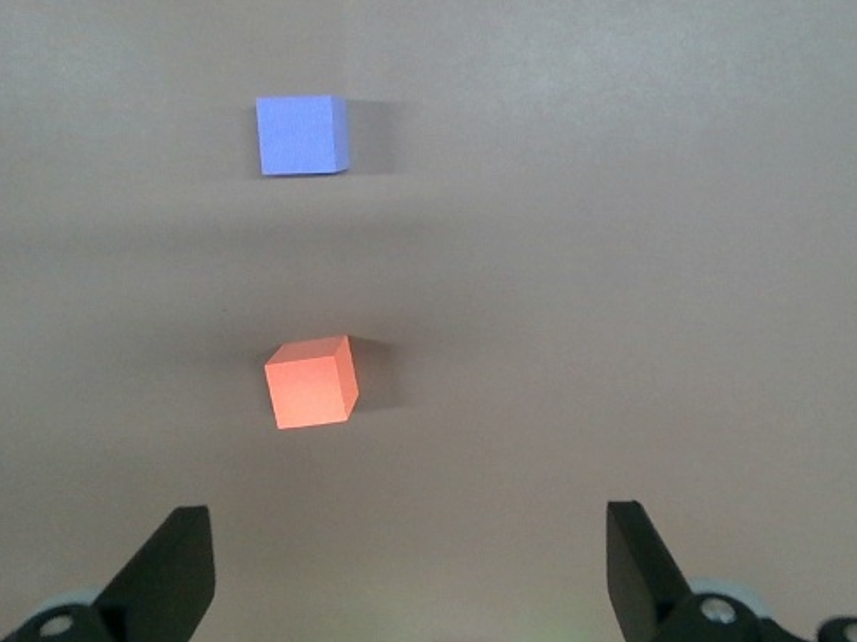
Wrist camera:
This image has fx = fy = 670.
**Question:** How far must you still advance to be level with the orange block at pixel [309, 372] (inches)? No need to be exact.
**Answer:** ~16 inches.

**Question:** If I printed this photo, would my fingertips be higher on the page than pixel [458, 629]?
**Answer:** Yes.

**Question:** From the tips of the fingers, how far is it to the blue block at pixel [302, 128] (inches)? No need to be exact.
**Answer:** ~16 inches.

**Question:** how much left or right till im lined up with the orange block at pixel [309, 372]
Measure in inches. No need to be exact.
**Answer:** 4 inches to the left.

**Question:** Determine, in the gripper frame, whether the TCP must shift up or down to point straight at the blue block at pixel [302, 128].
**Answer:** Up.

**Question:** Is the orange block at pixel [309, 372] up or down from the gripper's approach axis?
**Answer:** Down.

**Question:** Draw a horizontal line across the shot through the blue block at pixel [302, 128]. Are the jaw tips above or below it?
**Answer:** Below.

